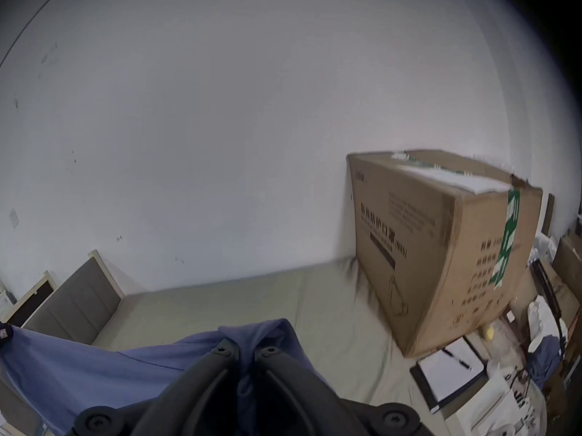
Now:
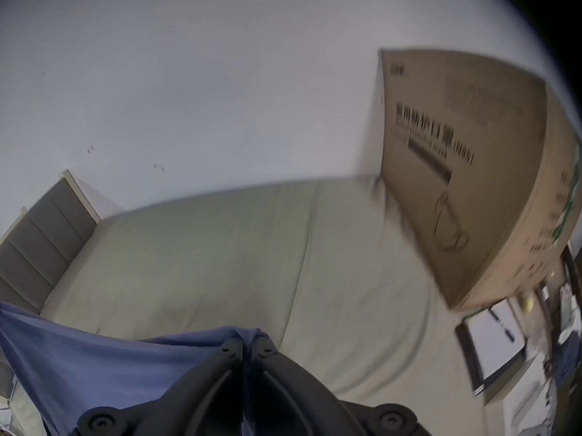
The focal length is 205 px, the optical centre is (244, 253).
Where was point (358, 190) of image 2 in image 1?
[337, 272]
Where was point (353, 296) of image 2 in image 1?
[327, 358]
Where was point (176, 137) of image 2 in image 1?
[192, 237]
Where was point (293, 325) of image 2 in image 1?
hidden
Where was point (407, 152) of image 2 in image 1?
[370, 242]
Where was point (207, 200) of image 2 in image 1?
[219, 287]
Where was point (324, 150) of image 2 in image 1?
[308, 243]
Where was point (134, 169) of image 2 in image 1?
[157, 258]
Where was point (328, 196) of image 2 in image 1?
[313, 281]
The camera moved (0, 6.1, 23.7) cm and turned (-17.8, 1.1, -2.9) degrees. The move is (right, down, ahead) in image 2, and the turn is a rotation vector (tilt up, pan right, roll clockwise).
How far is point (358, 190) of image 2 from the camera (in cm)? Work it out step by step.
Match in image 1: (337, 272)
Lens distortion: too large to triangulate
Depth ≈ 65.2 cm
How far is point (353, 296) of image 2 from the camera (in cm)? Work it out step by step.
Match in image 1: (327, 358)
Lens distortion: too large to triangulate
Depth ≈ 40.2 cm
